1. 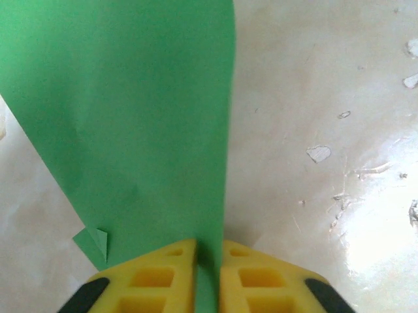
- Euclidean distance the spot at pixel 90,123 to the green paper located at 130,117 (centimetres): 2
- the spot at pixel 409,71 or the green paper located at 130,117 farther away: green paper located at 130,117
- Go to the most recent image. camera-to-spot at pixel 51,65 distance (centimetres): 12
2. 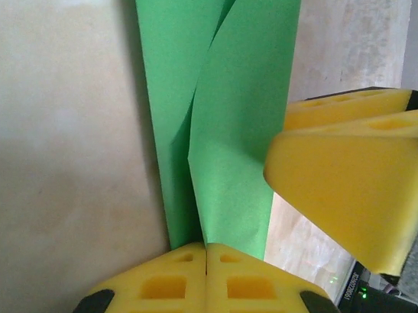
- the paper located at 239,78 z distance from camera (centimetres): 8
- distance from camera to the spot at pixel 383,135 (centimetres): 7
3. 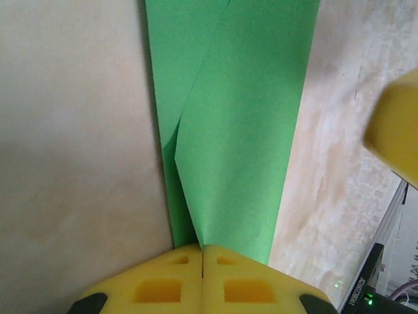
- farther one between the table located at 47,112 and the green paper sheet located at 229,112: green paper sheet
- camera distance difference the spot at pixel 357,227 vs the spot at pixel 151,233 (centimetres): 22
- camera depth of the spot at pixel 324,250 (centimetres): 22
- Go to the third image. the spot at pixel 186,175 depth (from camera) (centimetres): 8
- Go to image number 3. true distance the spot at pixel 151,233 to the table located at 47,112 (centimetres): 4
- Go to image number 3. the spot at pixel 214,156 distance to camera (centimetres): 9
